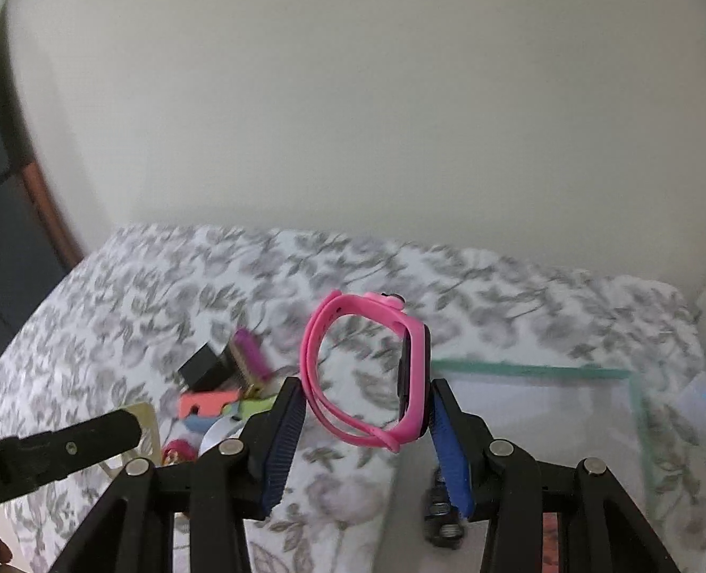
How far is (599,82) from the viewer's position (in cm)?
25.0

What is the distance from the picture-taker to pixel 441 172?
1.365 feet

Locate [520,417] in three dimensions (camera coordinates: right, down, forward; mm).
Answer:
(153, 119, 254)

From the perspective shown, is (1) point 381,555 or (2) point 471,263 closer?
(1) point 381,555

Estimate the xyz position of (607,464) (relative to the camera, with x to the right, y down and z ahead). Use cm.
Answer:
(23.0, 15.9, 19.4)

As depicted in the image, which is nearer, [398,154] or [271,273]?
[398,154]

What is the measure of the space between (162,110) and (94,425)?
65.4 centimetres

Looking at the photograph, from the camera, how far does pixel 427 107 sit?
1.213ft

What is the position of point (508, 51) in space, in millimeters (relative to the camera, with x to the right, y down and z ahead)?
(182, -284, 283)

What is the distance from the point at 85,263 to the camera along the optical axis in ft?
2.11

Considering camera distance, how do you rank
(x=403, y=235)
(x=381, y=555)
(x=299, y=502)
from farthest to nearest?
(x=403, y=235) → (x=299, y=502) → (x=381, y=555)

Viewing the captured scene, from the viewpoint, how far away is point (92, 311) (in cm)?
47.7

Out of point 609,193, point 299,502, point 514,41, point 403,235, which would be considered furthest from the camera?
point 403,235

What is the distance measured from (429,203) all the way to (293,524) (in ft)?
1.40

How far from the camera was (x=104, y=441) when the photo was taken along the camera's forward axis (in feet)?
0.32

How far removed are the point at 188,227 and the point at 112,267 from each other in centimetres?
20.5

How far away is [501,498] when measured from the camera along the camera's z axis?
0.184 feet

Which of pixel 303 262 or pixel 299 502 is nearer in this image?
pixel 299 502

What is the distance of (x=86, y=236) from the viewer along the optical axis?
39.93 inches

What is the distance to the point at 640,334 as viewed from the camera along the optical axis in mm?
287

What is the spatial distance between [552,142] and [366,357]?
350 mm

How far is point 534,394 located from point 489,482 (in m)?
0.25

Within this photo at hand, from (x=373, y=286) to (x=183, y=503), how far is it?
0.37 meters
